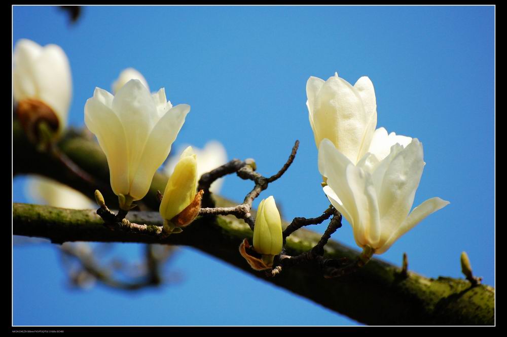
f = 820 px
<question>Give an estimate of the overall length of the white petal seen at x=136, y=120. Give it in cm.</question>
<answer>about 8.3cm</answer>
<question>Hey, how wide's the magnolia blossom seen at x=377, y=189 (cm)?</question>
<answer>about 8.3cm</answer>
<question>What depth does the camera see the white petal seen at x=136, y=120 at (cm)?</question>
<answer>about 59.2cm</answer>
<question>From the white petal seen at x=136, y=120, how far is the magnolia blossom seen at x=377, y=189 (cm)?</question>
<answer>about 17.8cm</answer>
